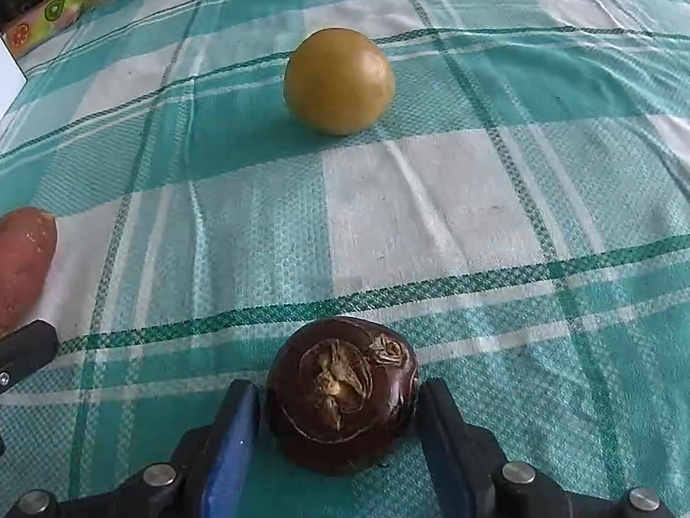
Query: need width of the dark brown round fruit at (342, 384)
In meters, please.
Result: 0.039 meters
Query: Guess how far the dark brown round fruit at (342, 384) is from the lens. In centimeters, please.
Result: 10.6 centimeters
